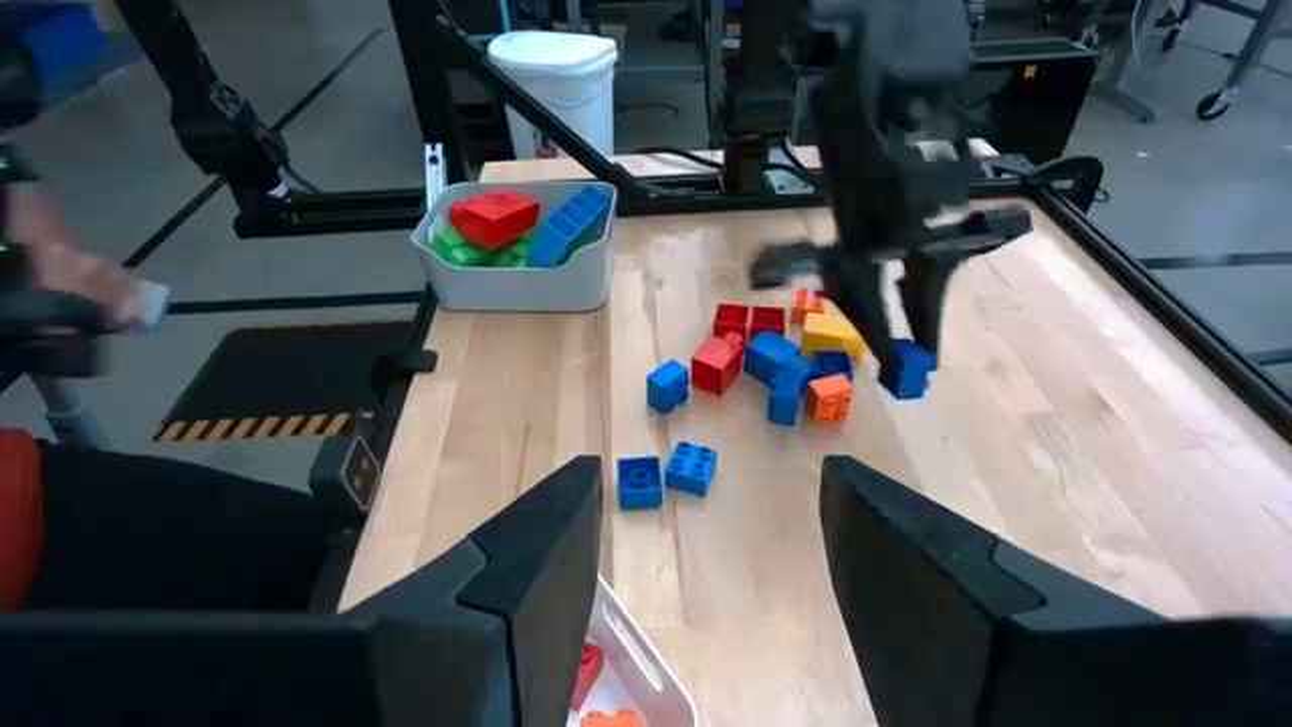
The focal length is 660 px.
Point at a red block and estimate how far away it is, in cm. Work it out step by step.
Pixel: (495, 215)
Opposite edges: (459, 230), (537, 204)
Apparent span = sqrt((537 - 459)^2 + (230 - 204)^2) = 82 px
Actual span ≈ 8.4 cm
Depth = focal length * actual span / apparent span = 660 * 8.4 / 82 = 67.6 cm
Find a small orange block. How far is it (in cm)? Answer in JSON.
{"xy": [804, 303], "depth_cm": 63.6}
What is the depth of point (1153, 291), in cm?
63.6
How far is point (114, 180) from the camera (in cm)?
307.9
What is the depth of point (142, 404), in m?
1.84
